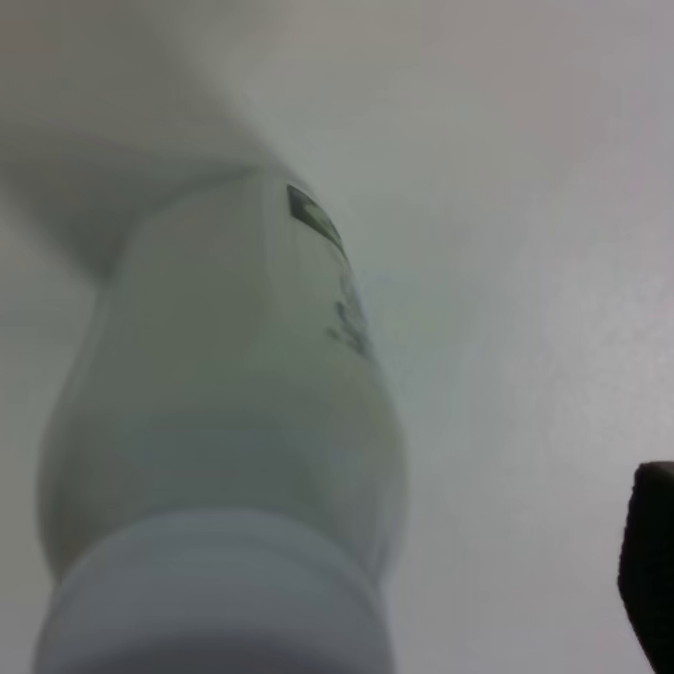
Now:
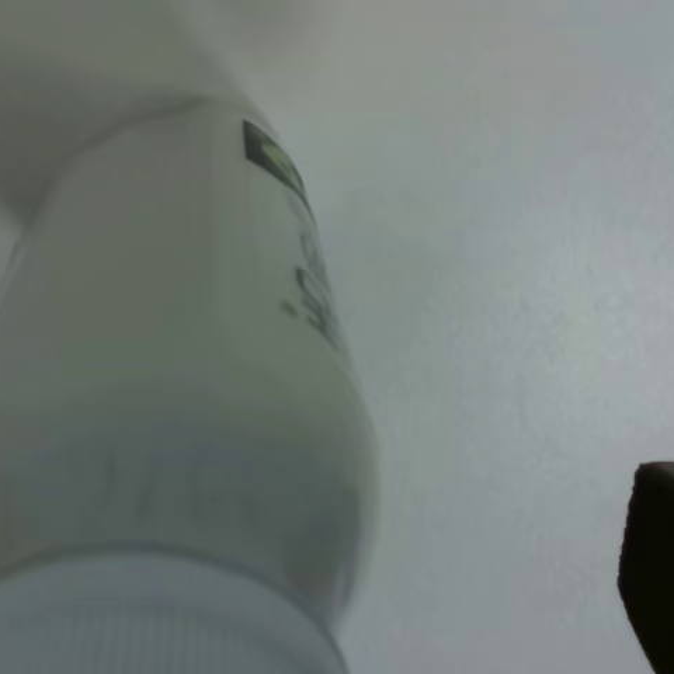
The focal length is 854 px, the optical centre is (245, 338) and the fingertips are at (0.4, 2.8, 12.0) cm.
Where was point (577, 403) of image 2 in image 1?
[587, 425]
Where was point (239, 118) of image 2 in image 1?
[283, 184]
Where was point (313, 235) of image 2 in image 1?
[350, 277]
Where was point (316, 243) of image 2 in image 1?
[353, 284]
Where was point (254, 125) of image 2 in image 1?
[296, 188]
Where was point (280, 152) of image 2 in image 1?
[319, 210]
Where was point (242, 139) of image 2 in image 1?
[287, 202]
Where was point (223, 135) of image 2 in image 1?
[268, 197]
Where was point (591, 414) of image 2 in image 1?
[600, 435]
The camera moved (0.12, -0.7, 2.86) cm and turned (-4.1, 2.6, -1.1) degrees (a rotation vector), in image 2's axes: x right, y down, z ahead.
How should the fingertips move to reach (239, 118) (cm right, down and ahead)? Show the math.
In image 1: (283, 184)
Lens distortion: small
Corrected for the turn = (283, 184) rotated by (4.1, -2.6, 1.1) degrees = (248, 121)
Shift in x = 248 - 239 = 9 px, too small to triangulate
Estimated depth: about 17.5 cm
Right of the camera = (x - centre x) * depth / focal length = (239 - 245) * 17.5 / 854 = -0.1 cm
Down from the camera = (y - centre y) * depth / focal length = (118 - 338) * 17.5 / 854 = -4.5 cm
From the fingertips = (right, down, depth) - fingertips = (-0.1, -4.5, 17.5) - (0.4, 2.8, 12.0) = (-0.5, -7.3, 5.5) cm
If I closed now, would that point be between the fingertips? no
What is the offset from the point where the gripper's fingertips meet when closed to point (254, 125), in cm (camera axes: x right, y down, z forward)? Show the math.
In image 1: (296, 188)
Lens distortion: small
Corrected for the turn = (296, 188) rotated by (4.1, -2.6, 1.1) degrees = (261, 125)
Shift in x = 261 - 254 = 7 px, too small to triangulate
Estimated depth: about 17.6 cm
Right of the camera = (x - centre x) * depth / focal length = (254 - 245) * 17.6 / 854 = 0.2 cm
Down from the camera = (y - centre y) * depth / focal length = (125 - 338) * 17.6 / 854 = -4.4 cm
From the fingertips = (right, down, depth) - fingertips = (0.2, -4.4, 17.6) - (0.4, 2.8, 12.0) = (-0.2, -7.2, 5.6) cm
If I closed now, would that point be between the fingertips? no
